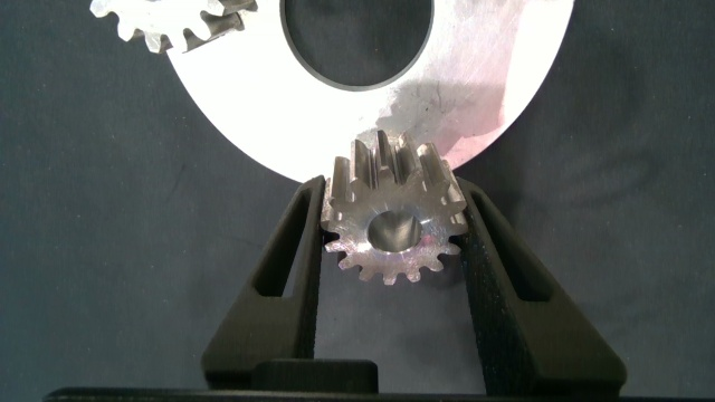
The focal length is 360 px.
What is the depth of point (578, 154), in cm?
15.0
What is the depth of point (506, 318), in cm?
7.6
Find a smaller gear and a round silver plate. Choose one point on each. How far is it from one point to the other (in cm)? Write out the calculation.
Smaller gear: at (393, 201), depth ≈ 9.9 cm
Round silver plate: at (292, 116), depth ≈ 14.2 cm
Difference in the image plane ≈ 4.8 cm
Depth difference = 14.2 − 9.9 = 4.3 cm
Distance = √(difference in the image plane² + depth difference²) = √(4.8² + 4.3²) = 6.4 cm
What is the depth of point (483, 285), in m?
0.091
